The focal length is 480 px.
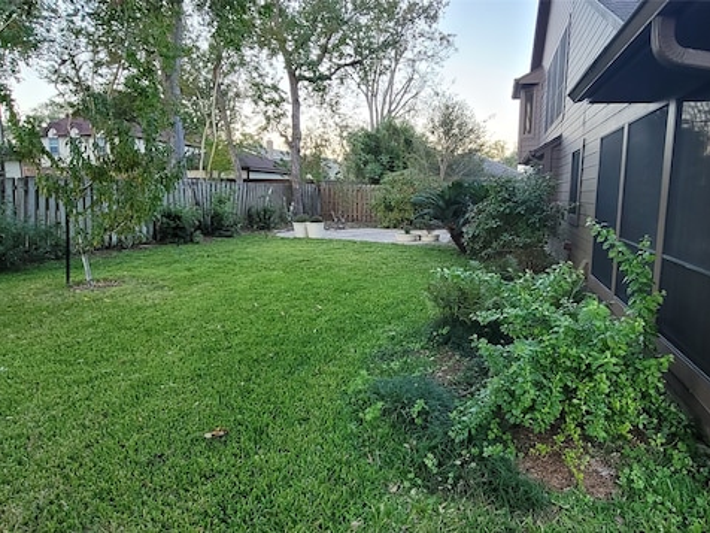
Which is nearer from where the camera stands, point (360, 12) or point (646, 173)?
point (646, 173)

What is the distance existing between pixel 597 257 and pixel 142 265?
596 cm

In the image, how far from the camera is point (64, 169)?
510 cm

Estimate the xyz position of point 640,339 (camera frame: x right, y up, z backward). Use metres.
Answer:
(1.29, -0.33, -2.34)

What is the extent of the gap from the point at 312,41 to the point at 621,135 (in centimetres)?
1457

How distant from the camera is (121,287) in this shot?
5.34 meters

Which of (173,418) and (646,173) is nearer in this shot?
(173,418)

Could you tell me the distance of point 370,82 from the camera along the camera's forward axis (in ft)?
80.3

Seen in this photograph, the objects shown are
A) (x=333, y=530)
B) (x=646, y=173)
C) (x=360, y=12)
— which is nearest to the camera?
(x=333, y=530)

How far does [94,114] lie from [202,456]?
14.4 ft

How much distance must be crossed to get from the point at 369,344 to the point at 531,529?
6.62ft

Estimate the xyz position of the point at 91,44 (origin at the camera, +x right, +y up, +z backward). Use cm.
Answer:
(-670, 565, -1163)

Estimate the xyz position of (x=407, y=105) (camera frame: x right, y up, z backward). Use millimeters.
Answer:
(2684, 8421, -25545)

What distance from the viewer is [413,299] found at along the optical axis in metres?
5.15

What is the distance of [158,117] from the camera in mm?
5259

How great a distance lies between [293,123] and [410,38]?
803cm

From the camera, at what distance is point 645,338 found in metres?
2.39

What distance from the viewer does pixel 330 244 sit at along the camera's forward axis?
33.1ft

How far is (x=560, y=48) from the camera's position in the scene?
8.95 metres

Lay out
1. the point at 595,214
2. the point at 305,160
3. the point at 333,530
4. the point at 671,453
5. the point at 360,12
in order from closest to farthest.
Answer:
1. the point at 333,530
2. the point at 671,453
3. the point at 595,214
4. the point at 360,12
5. the point at 305,160

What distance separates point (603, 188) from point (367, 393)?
4.07 meters

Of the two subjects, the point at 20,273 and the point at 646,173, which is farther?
the point at 20,273

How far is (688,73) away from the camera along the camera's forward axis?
2575 mm
